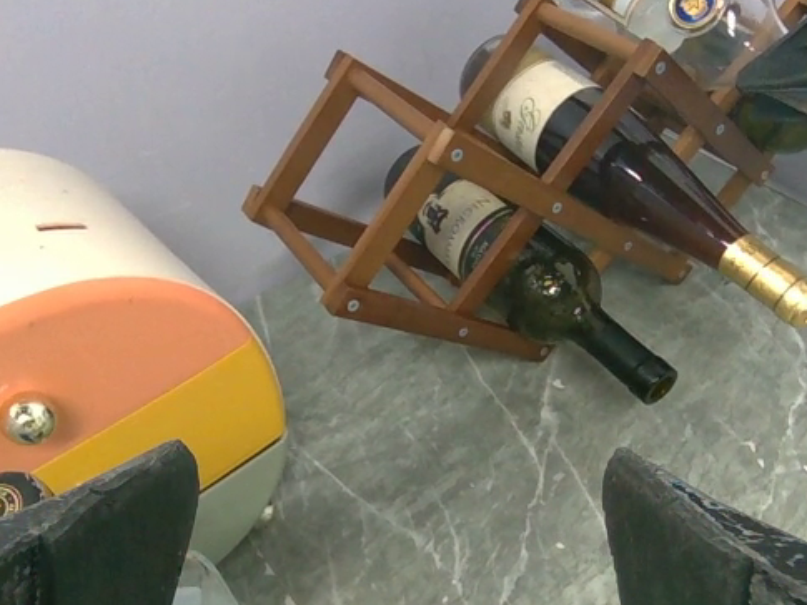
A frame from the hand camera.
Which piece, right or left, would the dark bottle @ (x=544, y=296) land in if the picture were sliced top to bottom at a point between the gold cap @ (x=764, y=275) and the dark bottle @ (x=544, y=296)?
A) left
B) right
A

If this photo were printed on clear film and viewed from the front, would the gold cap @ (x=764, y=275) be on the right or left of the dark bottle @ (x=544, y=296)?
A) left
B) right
B

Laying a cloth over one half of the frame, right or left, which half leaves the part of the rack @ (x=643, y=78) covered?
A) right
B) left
A

